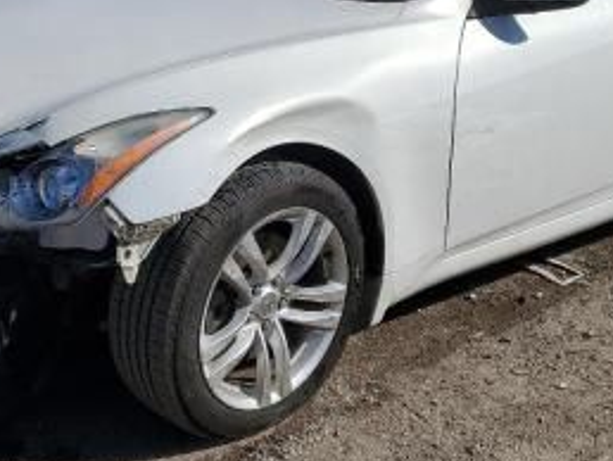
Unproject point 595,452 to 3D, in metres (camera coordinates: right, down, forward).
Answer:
(0.79, 0.61, 3.73)

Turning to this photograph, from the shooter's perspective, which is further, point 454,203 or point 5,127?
point 454,203

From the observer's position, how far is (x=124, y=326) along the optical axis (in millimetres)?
3278

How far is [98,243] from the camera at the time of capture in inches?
123

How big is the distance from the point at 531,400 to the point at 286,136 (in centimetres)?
117

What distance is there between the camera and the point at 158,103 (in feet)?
10.8

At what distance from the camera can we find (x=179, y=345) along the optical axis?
3302 millimetres

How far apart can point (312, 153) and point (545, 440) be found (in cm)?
104

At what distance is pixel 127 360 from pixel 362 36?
113 cm

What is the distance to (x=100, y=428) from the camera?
3.66 meters

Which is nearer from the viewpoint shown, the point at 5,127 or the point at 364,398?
the point at 5,127

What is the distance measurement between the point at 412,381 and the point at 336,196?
2.53ft

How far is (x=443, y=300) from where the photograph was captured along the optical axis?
4.68 meters

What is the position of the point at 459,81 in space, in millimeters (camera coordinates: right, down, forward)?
(443, -430, 3876)

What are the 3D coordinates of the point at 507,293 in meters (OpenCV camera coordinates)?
(0.71, 0.22, 4.77)

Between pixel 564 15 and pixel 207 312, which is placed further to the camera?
pixel 564 15

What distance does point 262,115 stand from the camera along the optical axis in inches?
133

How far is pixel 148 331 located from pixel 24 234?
15.3 inches

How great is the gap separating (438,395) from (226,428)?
75 cm

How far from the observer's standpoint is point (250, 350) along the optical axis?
3.59m

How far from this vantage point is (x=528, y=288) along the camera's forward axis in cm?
483
